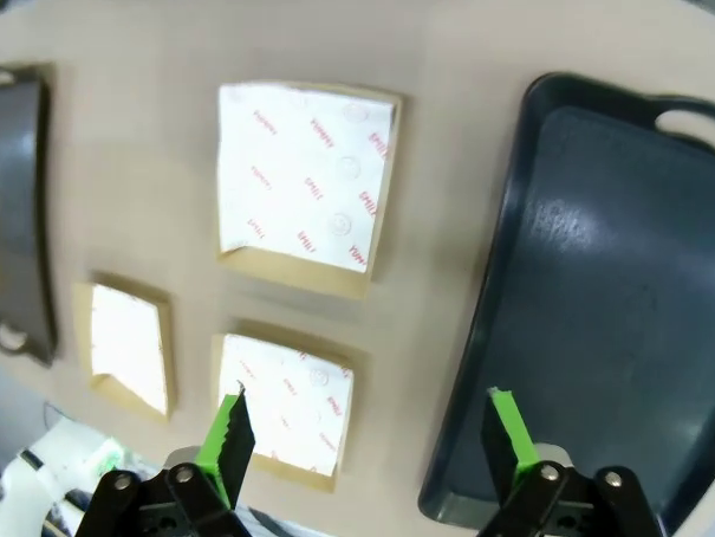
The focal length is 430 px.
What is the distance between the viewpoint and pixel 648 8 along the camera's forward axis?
0.214 meters

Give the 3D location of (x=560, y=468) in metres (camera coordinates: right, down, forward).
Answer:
(0.049, 0.048, 0.087)

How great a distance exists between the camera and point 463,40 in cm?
26.2

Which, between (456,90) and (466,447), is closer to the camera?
(456,90)

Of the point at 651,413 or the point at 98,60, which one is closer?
the point at 651,413

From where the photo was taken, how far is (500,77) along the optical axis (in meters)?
0.263

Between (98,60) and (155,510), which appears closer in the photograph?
(155,510)

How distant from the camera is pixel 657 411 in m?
0.291

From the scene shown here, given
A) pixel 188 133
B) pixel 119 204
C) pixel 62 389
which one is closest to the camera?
pixel 188 133

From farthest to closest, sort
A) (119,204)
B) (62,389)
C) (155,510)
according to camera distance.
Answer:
1. (62,389)
2. (119,204)
3. (155,510)

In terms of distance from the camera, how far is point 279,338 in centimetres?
36.8

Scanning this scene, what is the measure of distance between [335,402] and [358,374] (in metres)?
0.037

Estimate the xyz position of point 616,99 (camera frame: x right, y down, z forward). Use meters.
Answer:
(0.171, -0.113, 0.234)

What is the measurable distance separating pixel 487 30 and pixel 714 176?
0.657 feet

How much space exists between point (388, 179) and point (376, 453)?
0.813ft

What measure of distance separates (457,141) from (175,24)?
0.267 meters

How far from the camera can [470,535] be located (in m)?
0.377

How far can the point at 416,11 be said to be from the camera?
0.265 metres

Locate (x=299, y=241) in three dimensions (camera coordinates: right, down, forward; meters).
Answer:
(-0.046, -0.021, 0.338)

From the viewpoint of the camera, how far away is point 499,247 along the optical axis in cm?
28.1

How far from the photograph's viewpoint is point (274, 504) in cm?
43.7

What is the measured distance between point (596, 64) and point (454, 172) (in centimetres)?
13.1

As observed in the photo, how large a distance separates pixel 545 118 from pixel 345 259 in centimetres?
18.1
